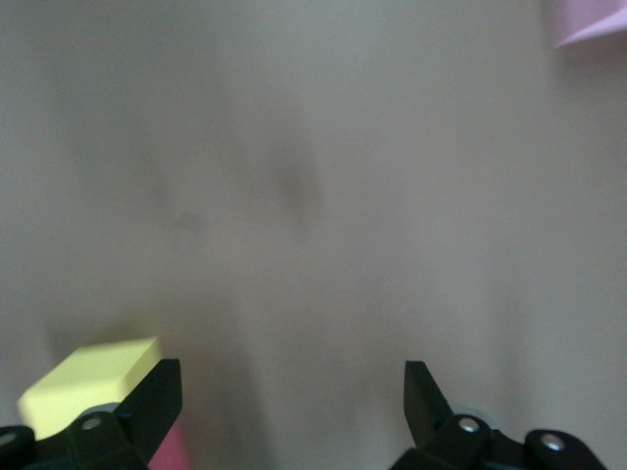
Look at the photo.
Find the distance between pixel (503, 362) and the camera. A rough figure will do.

About 30 cm

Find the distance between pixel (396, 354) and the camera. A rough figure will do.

About 30 cm

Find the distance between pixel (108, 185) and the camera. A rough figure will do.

About 27 cm

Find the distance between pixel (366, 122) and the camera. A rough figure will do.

About 27 cm

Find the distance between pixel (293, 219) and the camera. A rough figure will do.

About 28 cm

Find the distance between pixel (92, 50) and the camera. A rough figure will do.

About 26 cm

